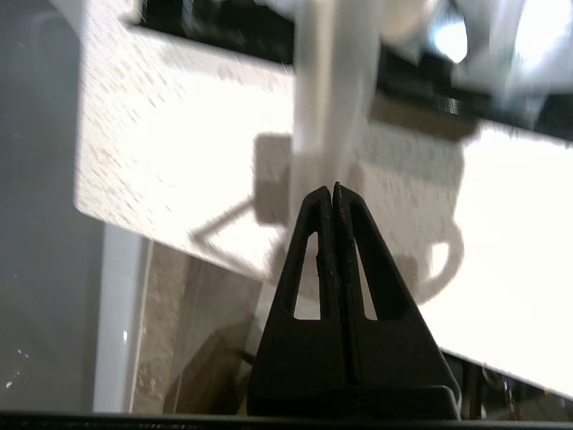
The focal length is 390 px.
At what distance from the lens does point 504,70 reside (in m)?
0.165

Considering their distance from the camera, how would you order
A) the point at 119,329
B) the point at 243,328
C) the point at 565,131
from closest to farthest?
1. the point at 565,131
2. the point at 119,329
3. the point at 243,328

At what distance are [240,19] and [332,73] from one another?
0.204ft

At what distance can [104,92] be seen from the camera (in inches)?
10.15

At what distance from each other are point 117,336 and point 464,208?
2.070 feet

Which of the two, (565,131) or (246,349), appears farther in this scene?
(246,349)

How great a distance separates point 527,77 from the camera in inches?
6.45

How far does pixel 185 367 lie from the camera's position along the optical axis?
780 mm

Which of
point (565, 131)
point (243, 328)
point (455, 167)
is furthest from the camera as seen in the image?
point (243, 328)

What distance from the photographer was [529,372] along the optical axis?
234mm

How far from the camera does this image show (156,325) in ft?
2.175

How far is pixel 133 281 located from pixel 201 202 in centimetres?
41.5

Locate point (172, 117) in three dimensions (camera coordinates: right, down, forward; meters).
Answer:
(-0.073, -0.062, 0.250)

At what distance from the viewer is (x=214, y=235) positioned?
10.56 inches

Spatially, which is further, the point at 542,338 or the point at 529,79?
the point at 542,338

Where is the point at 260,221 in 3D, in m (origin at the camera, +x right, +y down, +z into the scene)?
(-0.017, 0.005, 0.255)

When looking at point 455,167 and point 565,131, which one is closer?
point 565,131

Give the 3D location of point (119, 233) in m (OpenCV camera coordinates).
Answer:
(-0.246, 0.028, 0.581)

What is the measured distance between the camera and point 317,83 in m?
0.186

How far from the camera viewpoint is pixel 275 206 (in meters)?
0.249

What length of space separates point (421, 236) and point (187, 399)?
0.817 metres

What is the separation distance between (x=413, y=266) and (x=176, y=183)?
6.45 inches

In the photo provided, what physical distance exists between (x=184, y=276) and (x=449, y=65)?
1.721ft
